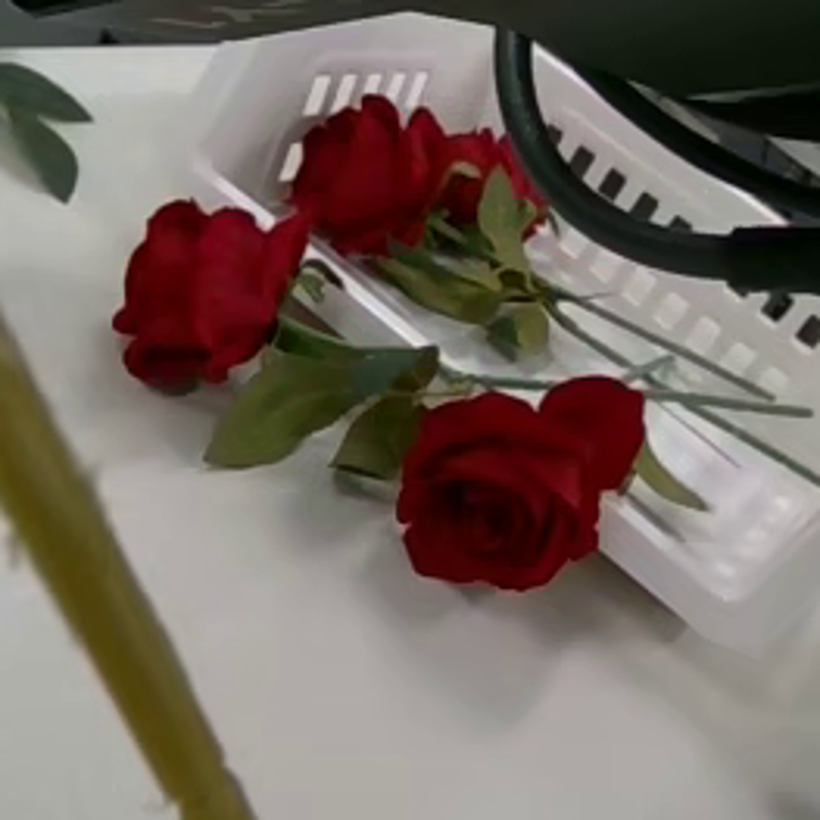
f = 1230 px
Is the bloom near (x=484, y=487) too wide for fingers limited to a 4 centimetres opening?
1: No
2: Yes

2

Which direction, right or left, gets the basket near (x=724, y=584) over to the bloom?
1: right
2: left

2

